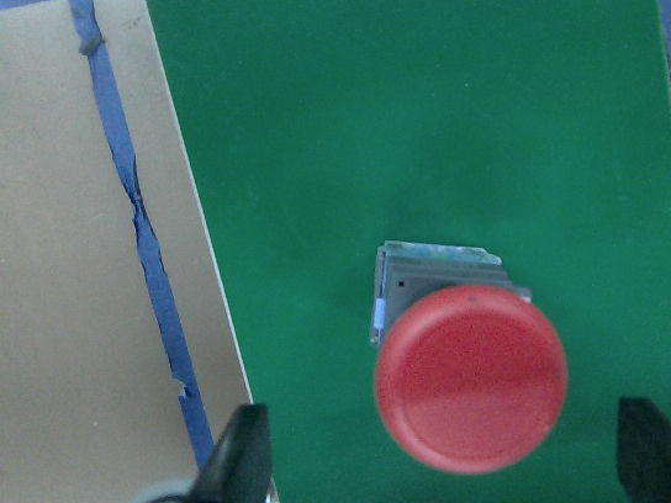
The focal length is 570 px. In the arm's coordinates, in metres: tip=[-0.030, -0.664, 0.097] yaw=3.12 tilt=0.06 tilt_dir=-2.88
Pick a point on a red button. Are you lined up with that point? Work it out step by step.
Red button: at (470, 368)
Where the gripper would land: (439, 413)
Gap right in the picture ≈ 0.004 m
Gap up in the picture ≈ 0.022 m
Picture right, in the arm's axes = (cos(yaw), sin(yaw)) = (cos(3.12), sin(3.12)) = (-1.000, 0.022)
Picture up, in the arm's axes = (-sin(yaw), cos(yaw)) = (-0.022, -1.000)
Move = gap right × picture right + gap up × picture up = 0.004 × (-1.000, 0.022) + 0.022 × (-0.022, -1.000) = (-0.004, -0.022) m
Goal = tip + move = (-0.030, -0.664) + (-0.004, -0.022) = (-0.034, -0.686) m
Length of the move = √((-0.004)² + (-0.022)²) = 0.022 m
Lined up (within 0.02 m)? 0.022 ≥ 0.02, so no
